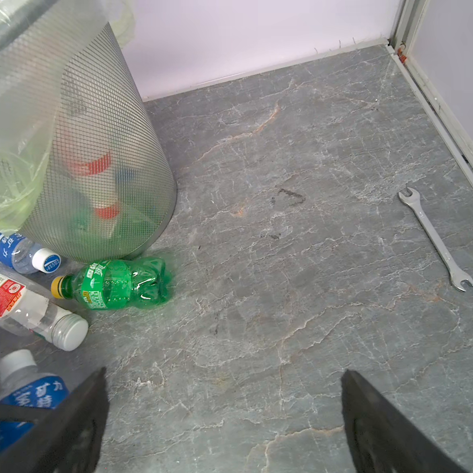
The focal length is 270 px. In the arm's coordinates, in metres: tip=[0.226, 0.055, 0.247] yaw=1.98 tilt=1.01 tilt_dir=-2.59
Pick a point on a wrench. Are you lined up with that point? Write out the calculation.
Wrench: at (459, 275)
Going straight down, the gripper lands at: (271, 401)
Offset right in the image ≈ 0.223 m
Offset up in the image ≈ 0.119 m
Image right, in the arm's axes = (cos(yaw), sin(yaw)) = (cos(1.98), sin(1.98)) = (-0.398, 0.917)
Image up, in the arm's axes = (-sin(yaw), cos(yaw)) = (-0.917, -0.398)
Move = offset right × image right + offset up × image up = 0.223 × (-0.398, 0.917) + 0.119 × (-0.917, -0.398) = (-0.198, 0.157) m
Goal = tip + move = (0.226, 0.055) + (-0.198, 0.157) = (0.028, 0.212) m
Distance to move = √((-0.198)² + 0.157²) = 0.253 m
Lined up (within 0.02 m)? 0.253 ≥ 0.02, so no
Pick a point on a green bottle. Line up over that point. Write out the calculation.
Green bottle: at (113, 283)
Going straight down, the gripper lands at: (271, 401)
Offset right in the image ≈ -0.180 m
Offset up in the image ≈ 0.114 m
Image right, in the arm's axes = (cos(yaw), sin(yaw)) = (cos(1.98), sin(1.98)) = (-0.398, 0.917)
Image up, in the arm's axes = (-sin(yaw), cos(yaw)) = (-0.917, -0.398)
Move = offset right × image right + offset up × image up = -0.180 × (-0.398, 0.917) + 0.114 × (-0.917, -0.398) = (-0.033, -0.210) m
Goal = tip + move = (0.226, 0.055) + (-0.033, -0.210) = (0.193, -0.155) m
Distance to move = √((-0.033)² + (-0.210)²) = 0.213 m
Lined up before moving (within 0.02 m)? 0.213 ≥ 0.02, so no
